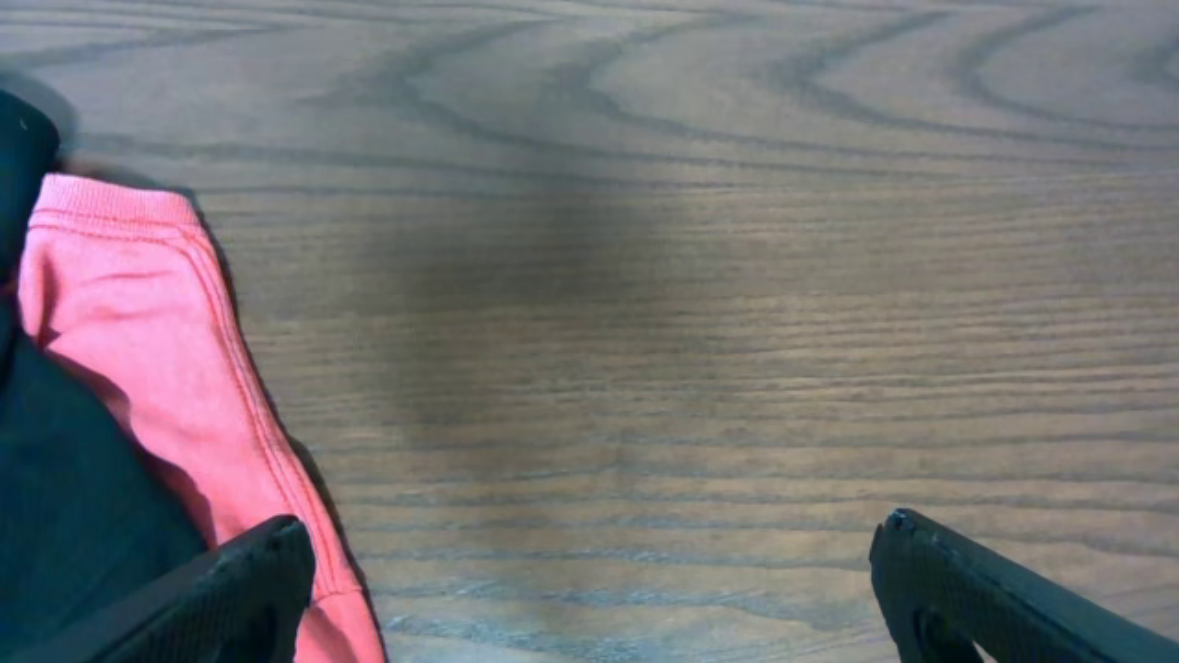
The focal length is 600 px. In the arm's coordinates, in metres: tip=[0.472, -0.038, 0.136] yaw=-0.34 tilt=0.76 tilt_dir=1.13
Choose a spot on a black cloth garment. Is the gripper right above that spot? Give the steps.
Black cloth garment: pixel (100, 533)
Going straight down, the gripper lands at: (555, 529)
Offset right in the image ~ -0.154 m
Offset up in the image ~ -0.002 m
Image right, in the arm's axes = (cos(yaw), sin(yaw)) = (cos(-0.34), sin(-0.34)) = (0.943, -0.333)
Image up, in the arm's axes = (-sin(yaw), cos(yaw)) = (0.333, 0.943)
Move = offset right * image right + offset up * image up = -0.154 * (0.943, -0.333) + (-0.002) * (0.333, 0.943) = (-0.146, 0.049) m
New position = tip + move = (0.472, -0.038) + (-0.146, 0.049) = (0.326, 0.011) m
Length of the move = sqrt((-0.146)**2 + 0.049**2) = 0.154 m
Lined up (within 0.02 m)? 0.154 >= 0.02, so no
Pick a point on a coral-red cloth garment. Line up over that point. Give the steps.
Coral-red cloth garment: pixel (124, 297)
Going straight down, the gripper lands at: (555, 529)
Offset right in the image ~ -0.171 m
Offset up in the image ~ 0.085 m
Image right, in the arm's axes = (cos(yaw), sin(yaw)) = (cos(-0.34), sin(-0.34)) = (0.943, -0.333)
Image up, in the arm's axes = (-sin(yaw), cos(yaw)) = (0.333, 0.943)
Move = offset right * image right + offset up * image up = -0.171 * (0.943, -0.333) + 0.085 * (0.333, 0.943) = (-0.133, 0.137) m
New position = tip + move = (0.472, -0.038) + (-0.133, 0.137) = (0.339, 0.099) m
Length of the move = sqrt((-0.133)**2 + 0.137**2) = 0.191 m
Lined up before the move (within 0.02 m)? 0.191 >= 0.02, so no
